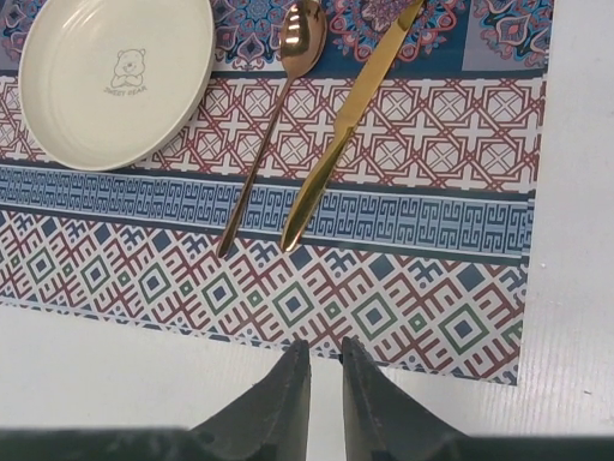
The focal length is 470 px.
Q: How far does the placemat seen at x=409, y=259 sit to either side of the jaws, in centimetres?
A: Probably 5.8 cm to the right.
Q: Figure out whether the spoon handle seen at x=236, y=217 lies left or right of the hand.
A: I'd say left.
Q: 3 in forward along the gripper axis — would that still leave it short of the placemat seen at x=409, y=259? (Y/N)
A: Y
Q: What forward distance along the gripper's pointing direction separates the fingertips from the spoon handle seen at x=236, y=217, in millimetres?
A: 203 mm along the approach axis.
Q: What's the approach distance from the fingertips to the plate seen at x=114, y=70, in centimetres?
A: The plate seen at x=114, y=70: 34.2 cm.
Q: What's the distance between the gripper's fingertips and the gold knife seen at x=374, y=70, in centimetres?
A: It measures 28.1 cm.
